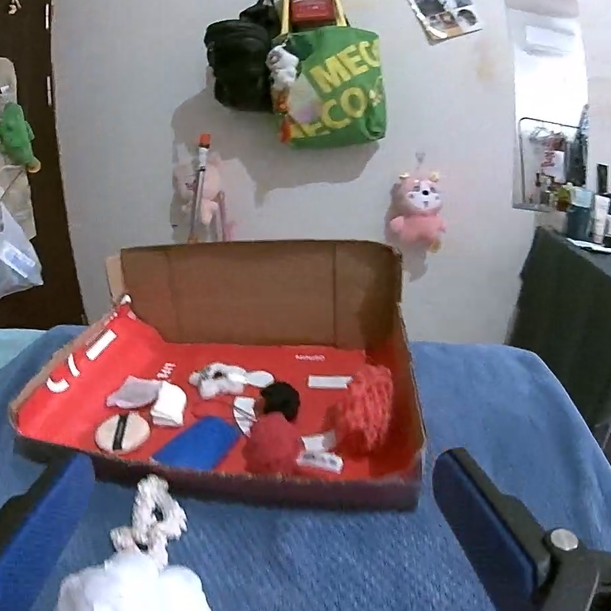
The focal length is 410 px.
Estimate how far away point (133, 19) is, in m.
1.157
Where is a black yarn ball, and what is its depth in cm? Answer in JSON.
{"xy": [277, 396], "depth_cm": 38.3}
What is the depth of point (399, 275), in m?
0.431
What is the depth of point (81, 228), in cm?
161.3
